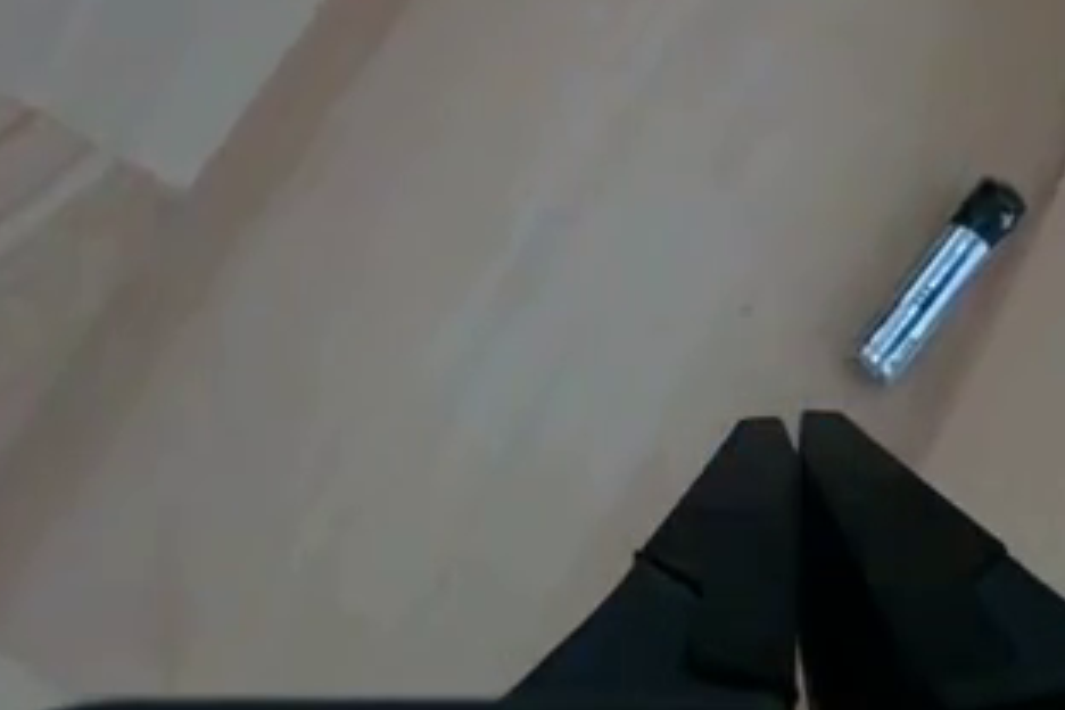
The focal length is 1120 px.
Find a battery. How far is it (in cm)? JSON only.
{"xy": [995, 206], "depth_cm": 20.1}
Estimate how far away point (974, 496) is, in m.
0.197
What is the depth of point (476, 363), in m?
0.197
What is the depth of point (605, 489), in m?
0.193
